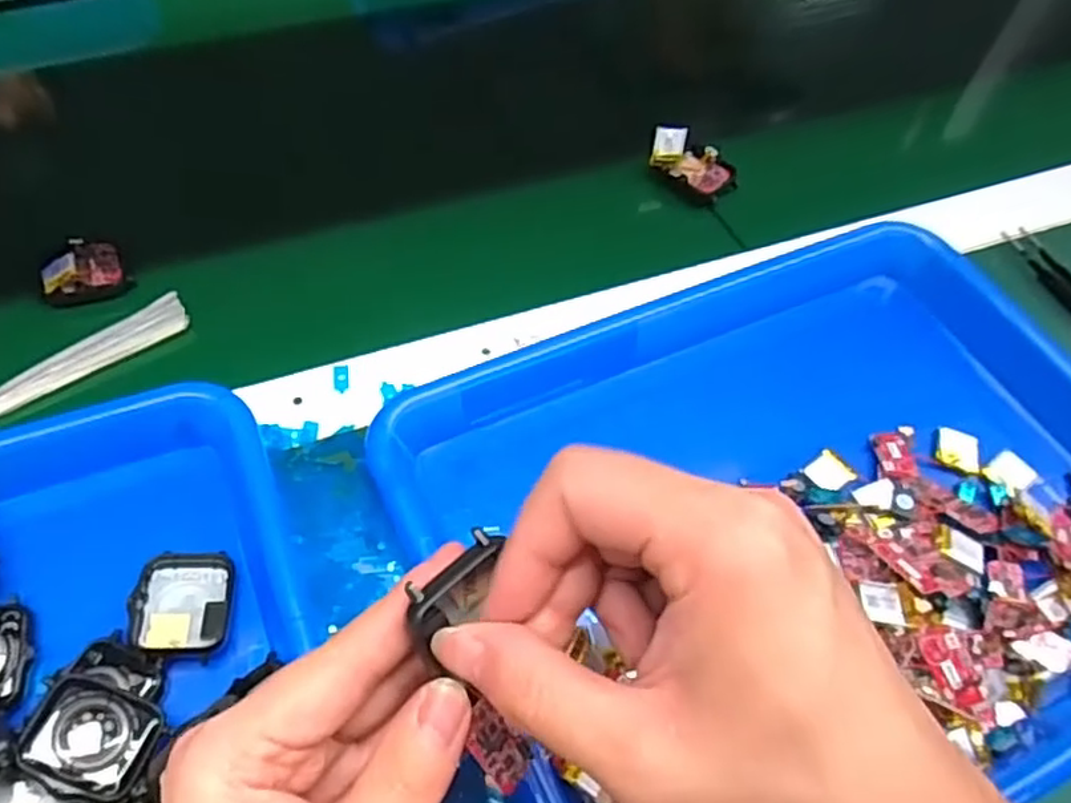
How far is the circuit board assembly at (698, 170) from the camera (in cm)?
48.1
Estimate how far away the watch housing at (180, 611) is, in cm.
32.1
